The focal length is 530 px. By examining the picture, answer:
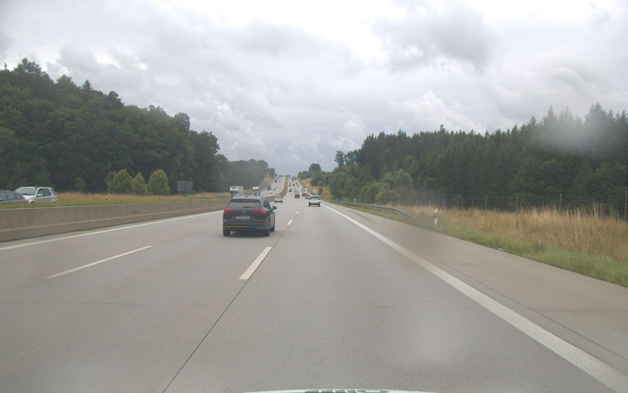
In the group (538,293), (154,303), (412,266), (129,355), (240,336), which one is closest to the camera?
(129,355)

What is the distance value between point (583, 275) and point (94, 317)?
29.5 ft

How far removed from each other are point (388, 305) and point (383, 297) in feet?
1.79

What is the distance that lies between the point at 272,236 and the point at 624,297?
13.0m

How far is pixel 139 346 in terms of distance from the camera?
17.5 feet

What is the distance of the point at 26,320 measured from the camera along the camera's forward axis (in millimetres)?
6435

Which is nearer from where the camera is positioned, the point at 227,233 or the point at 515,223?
the point at 227,233

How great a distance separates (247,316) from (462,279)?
4.79 m

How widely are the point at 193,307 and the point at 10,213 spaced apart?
12.8 metres

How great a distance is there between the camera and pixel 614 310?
24.0ft

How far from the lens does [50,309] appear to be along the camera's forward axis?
6995mm

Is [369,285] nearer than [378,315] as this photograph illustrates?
No

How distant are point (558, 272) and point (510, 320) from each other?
16.5ft

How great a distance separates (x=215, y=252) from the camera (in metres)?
14.2

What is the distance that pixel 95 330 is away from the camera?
5920 mm

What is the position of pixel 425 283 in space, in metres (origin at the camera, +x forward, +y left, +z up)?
(9.50, -1.90, -1.54)

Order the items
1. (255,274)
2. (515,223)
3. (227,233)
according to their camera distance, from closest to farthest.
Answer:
1. (255,274)
2. (227,233)
3. (515,223)

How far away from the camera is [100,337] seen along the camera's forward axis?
568 cm

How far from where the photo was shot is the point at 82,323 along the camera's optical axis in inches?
248

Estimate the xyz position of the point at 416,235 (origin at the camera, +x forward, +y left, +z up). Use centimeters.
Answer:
(2113, -388, -160)

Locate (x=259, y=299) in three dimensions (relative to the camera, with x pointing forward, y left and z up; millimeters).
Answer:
(7798, 881, -1496)

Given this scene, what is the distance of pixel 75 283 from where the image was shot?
29.7 ft

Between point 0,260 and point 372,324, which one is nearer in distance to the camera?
point 372,324
